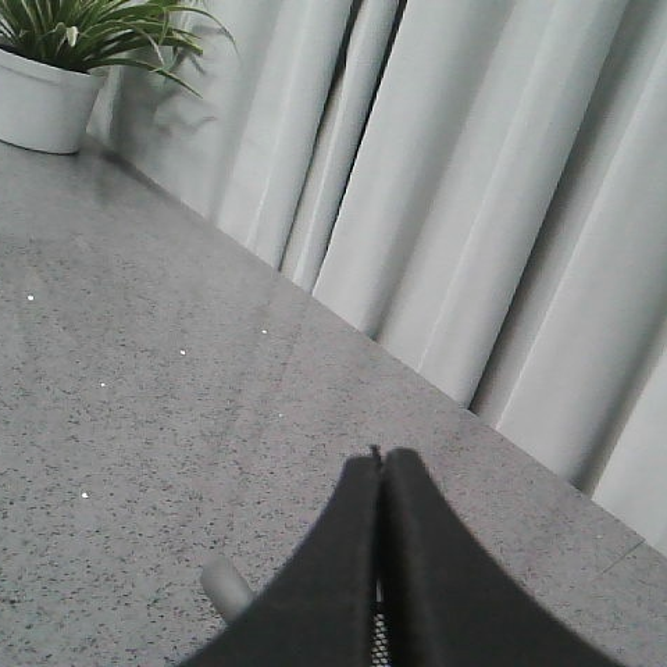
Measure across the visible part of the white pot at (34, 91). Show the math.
Physical span ≈ 12.9 cm
Opposite edges: (12, 145), (39, 63)
Span in pixels = sqrt((39 - 12)^2 + (145 - 63)^2) = 86 px
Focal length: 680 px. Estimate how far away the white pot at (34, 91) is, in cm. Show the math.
Distance = focal length * physical span / span in pixels = 680 * 12.9 / 86 = 102.0 cm
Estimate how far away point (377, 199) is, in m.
0.80
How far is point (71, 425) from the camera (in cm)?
47.9
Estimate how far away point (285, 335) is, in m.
0.74
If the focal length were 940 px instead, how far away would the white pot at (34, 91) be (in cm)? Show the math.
Distance = focal length * physical span / span in pixels = 940 * 12.9 / 86 = 141.0 cm
